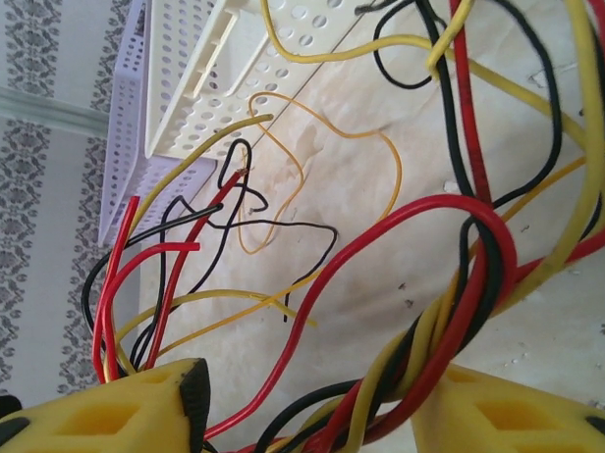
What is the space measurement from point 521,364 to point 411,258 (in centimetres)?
6.3

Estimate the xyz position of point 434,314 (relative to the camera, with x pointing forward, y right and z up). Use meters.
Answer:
(0.077, 0.026, -0.018)

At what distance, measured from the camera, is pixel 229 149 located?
305 millimetres

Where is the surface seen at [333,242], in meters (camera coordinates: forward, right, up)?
(0.227, 0.018, -0.010)

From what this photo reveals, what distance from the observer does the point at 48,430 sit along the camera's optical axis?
0.202ft

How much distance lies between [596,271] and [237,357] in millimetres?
264

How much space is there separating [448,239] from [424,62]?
88 millimetres

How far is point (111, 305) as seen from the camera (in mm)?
130

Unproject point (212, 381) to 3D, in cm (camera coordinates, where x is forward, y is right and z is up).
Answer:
(35.4, -8.3, -14.4)

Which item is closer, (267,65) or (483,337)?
(483,337)

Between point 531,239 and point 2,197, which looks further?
point 2,197

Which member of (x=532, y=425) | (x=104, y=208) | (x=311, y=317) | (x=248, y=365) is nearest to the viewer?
(x=532, y=425)

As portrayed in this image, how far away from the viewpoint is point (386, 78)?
0.21 m

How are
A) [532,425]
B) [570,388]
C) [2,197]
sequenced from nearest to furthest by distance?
1. [532,425]
2. [570,388]
3. [2,197]

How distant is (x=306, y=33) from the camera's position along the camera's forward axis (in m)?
0.23

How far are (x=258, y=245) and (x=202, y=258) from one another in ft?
0.42

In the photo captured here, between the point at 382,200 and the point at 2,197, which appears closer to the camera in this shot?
the point at 382,200

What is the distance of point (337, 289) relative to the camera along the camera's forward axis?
22.1cm

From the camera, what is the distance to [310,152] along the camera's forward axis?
0.26 metres

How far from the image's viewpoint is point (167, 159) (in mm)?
374

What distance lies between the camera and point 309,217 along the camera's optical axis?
0.25 metres

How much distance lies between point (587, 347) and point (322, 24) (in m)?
0.21

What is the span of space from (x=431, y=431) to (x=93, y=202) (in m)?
0.81
